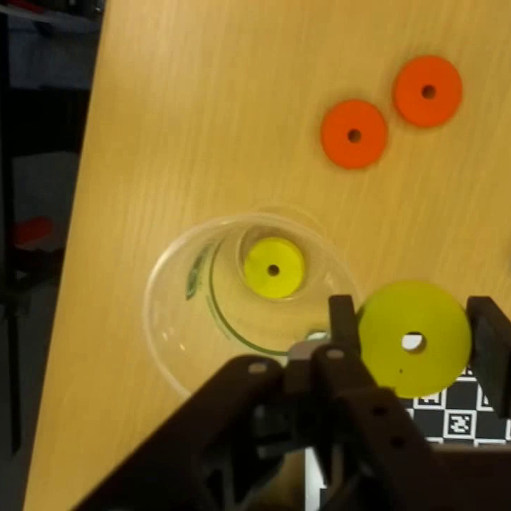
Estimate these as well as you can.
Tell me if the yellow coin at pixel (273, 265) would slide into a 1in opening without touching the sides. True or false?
False
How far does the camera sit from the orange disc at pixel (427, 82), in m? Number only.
0.279
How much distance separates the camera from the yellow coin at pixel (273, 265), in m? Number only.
0.309
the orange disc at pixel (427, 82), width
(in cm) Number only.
3.7
